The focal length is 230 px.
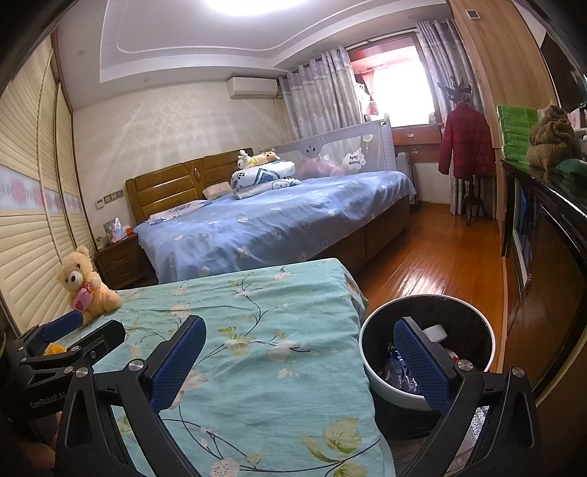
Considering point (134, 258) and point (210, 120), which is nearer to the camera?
point (134, 258)

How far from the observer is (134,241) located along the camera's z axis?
1.787 m

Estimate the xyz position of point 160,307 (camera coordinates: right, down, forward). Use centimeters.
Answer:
(-31.4, 12.7, 44.1)

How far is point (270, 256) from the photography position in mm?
780

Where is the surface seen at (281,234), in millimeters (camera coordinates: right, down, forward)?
(-60, -64, 808)

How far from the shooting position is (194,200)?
2.254 meters

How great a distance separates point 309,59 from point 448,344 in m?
3.410

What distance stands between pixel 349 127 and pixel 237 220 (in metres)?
1.635

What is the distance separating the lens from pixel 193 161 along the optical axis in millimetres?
2311

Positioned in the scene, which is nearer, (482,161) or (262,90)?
(482,161)

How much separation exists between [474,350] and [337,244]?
84.1 centimetres

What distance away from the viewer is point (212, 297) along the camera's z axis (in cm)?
44.1

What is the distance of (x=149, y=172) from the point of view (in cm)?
200.3

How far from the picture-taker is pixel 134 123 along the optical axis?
174.3 cm

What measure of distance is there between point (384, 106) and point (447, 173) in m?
1.387

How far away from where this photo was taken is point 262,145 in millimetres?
2943

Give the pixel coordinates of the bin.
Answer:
[370, 352]

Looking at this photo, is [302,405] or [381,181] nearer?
[302,405]
